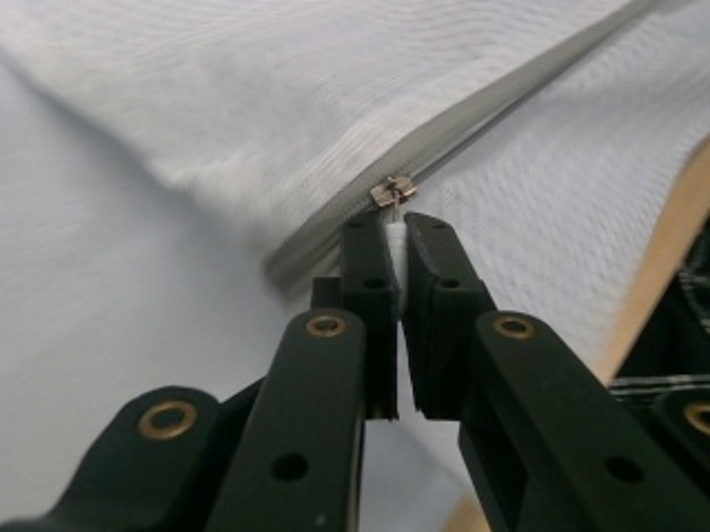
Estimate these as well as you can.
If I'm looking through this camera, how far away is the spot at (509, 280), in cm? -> 17 centimetres.
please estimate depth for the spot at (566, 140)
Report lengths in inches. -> Close to 8 inches.
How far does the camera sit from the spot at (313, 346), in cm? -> The spot at (313, 346) sits about 7 centimetres away.
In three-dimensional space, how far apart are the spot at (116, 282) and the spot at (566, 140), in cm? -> Close to 18 centimetres.
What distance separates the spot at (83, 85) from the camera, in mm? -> Approximately 152 millimetres.
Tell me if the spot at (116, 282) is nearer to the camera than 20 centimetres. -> Yes
